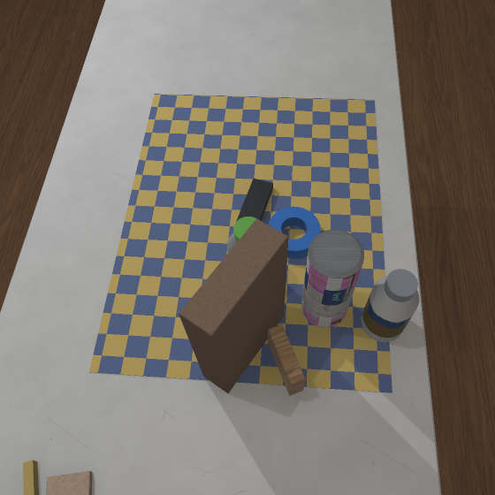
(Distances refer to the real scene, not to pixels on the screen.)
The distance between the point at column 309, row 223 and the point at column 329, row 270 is 170 mm.
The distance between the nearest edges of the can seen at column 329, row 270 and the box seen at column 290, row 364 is 37 mm.
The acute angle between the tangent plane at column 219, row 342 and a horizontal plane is 90°.
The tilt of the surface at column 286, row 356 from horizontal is 0°.
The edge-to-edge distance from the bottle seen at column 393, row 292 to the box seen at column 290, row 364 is 91 mm.
